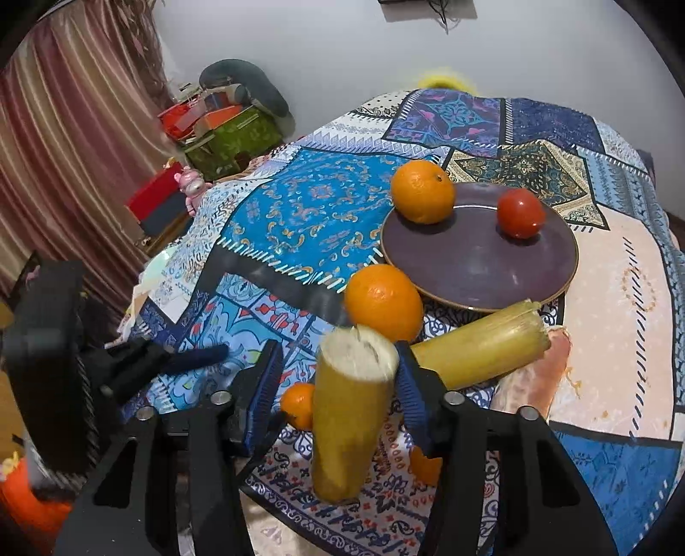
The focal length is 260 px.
Which is the far one, the surface at (x=342, y=191) or the surface at (x=239, y=96)? Answer in a sentence.
From the camera's viewpoint, the farther of the surface at (x=342, y=191) and the surface at (x=239, y=96) is the surface at (x=239, y=96).
What distance is there between the surface at (x=534, y=174) and the surface at (x=239, y=96)? In mm, please. Answer in a sentence.
The segment joining the surface at (x=534, y=174) and the surface at (x=239, y=96) has a length of 1492 mm.
How far from the camera would you say the surface at (x=390, y=318) is? In mm, please. Answer in a sentence.
The depth at the surface at (x=390, y=318) is 162 mm.
What depth would a depth sensor at the camera report for the surface at (x=192, y=135)? In mm, please. Answer in a sentence.
Relative to the camera, the surface at (x=192, y=135) sits at a depth of 1181 mm.
Camera-to-surface at (x=318, y=439) range? In mm, please. Answer in a sentence.
The surface at (x=318, y=439) appears at a camera distance of 112 mm.
From where the camera sits, does the surface at (x=148, y=142) lie nearer than the surface at (x=534, y=174)? Write 1 for yes and 0 for no.
0
